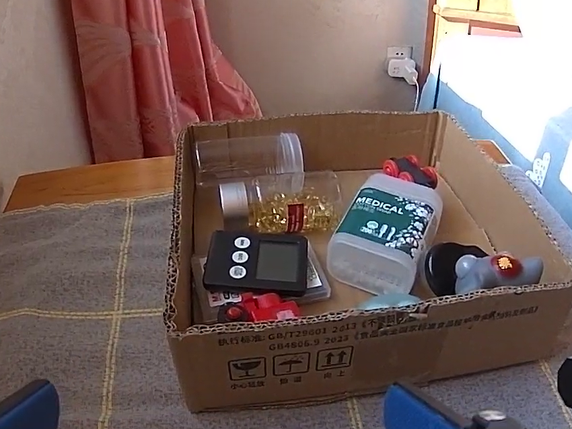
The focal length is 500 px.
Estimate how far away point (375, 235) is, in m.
0.321
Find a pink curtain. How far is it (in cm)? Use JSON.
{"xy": [132, 15], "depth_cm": 80.4}
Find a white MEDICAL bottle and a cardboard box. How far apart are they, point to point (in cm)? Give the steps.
White MEDICAL bottle: pixel (385, 234), depth: about 32.1 cm
Cardboard box: pixel (362, 360), depth: about 27.2 cm
Gap in the image plane: about 8.0 cm
Depth gap = 32.1 - 27.2 = 4.9 cm
Total distance = sqrt(gap in the image plane^2 + depth gap^2) = sqrt(8.0^2 + 4.9^2) = 9.4 cm
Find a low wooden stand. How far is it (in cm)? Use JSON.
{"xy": [87, 177], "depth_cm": 51.6}
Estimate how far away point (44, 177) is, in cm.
52.5
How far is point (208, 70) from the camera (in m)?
1.134
